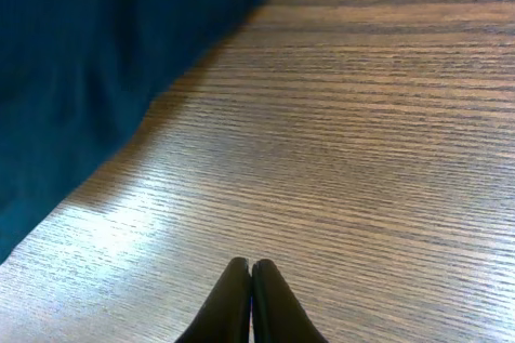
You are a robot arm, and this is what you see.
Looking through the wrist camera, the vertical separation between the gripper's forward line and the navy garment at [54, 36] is 52 millimeters up.
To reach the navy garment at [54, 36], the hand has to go left.
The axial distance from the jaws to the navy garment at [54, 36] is 84 millimeters.
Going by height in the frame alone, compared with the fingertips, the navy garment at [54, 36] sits higher.
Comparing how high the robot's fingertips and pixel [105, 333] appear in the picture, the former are higher.
